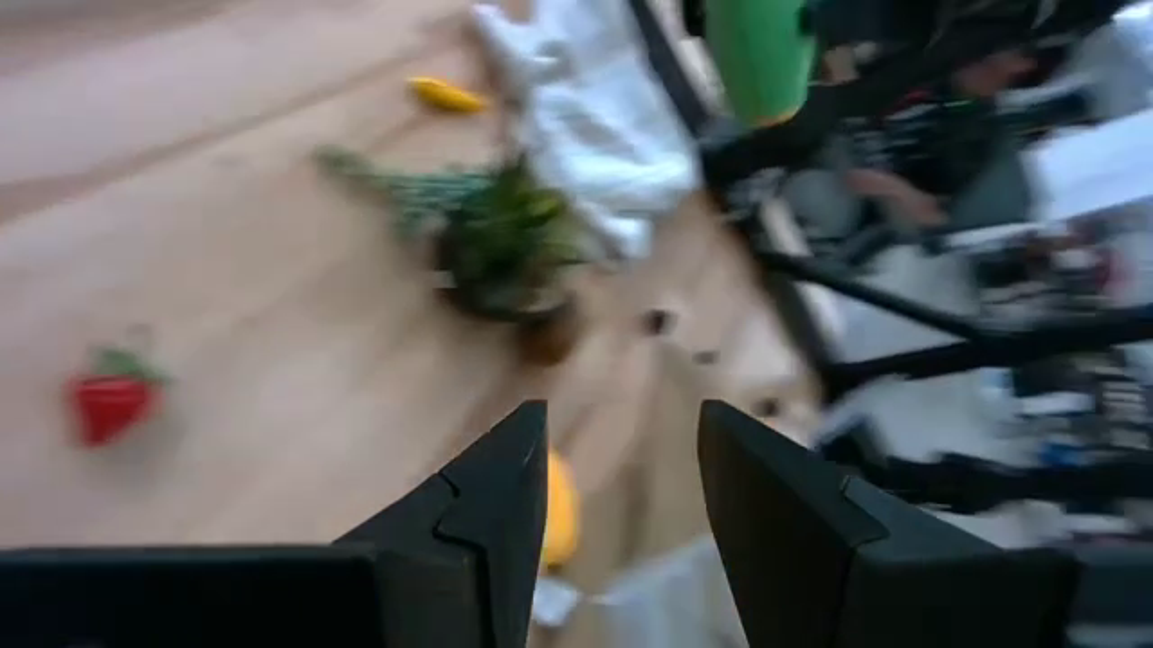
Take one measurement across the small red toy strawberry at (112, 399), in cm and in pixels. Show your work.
Physical size ~ 3.0 cm
Opposite edges: (83, 374), (138, 422)
Size in pixels = sqrt((138 - 83)**2 + (422 - 374)**2) = 73 px
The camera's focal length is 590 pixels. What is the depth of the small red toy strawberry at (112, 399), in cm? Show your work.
Distance = focal length * physical size / size in pixels = 590 * 3.0 / 73 = 24.2 cm
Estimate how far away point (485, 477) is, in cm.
7.3
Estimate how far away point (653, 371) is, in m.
0.583
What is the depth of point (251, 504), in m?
0.298
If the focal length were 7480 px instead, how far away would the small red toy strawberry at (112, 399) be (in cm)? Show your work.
Distance = focal length * physical size / size in pixels = 7480 * 3.0 / 73 = 307.4 cm
